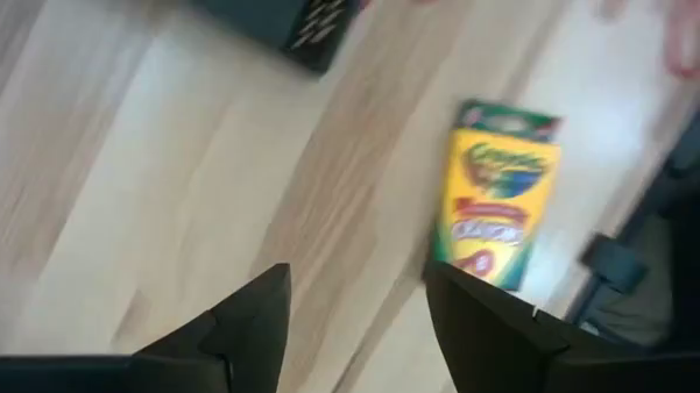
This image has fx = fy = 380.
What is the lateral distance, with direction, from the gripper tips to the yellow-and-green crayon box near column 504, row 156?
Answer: Right 93 mm
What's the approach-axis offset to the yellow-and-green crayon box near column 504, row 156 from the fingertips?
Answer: 124 mm
